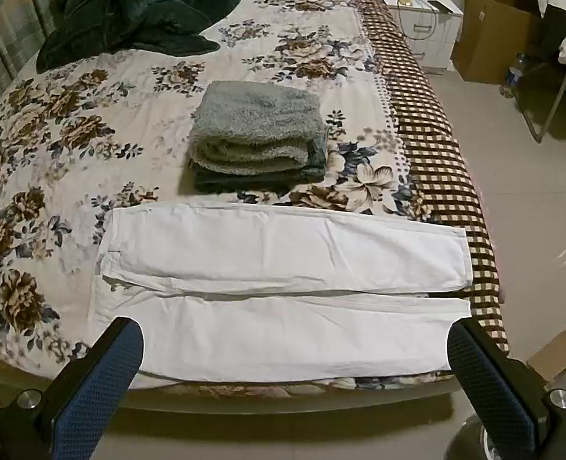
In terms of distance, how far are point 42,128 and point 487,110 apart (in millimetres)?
2995

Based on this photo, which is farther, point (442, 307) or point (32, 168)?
point (32, 168)

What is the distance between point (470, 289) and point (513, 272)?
37.82 inches

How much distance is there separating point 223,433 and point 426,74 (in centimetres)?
293.2

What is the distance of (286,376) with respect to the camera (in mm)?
920

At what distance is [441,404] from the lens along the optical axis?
1.42 m

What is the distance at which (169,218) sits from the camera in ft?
3.86

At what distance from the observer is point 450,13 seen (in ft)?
7.18

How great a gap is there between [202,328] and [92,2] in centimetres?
208.0

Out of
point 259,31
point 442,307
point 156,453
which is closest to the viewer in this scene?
point 442,307

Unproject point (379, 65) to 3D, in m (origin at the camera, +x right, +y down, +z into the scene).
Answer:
(0.487, -0.829, 1.656)

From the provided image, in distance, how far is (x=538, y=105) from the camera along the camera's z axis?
245.4 centimetres

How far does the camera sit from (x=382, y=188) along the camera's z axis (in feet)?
4.03

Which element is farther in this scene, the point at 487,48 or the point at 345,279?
the point at 487,48

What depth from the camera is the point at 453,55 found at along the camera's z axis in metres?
2.73

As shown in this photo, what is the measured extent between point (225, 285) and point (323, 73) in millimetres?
1127

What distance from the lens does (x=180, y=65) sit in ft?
5.60

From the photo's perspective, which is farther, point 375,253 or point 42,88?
point 42,88

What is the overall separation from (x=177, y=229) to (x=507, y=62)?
285.2 cm

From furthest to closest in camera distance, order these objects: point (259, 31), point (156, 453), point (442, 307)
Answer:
point (259, 31) > point (156, 453) > point (442, 307)

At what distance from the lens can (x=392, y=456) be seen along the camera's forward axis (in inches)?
51.56

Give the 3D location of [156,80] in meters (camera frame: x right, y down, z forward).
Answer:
(-0.637, -0.741, 1.635)

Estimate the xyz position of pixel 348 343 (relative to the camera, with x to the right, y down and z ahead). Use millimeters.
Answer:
(175, 307, 938)
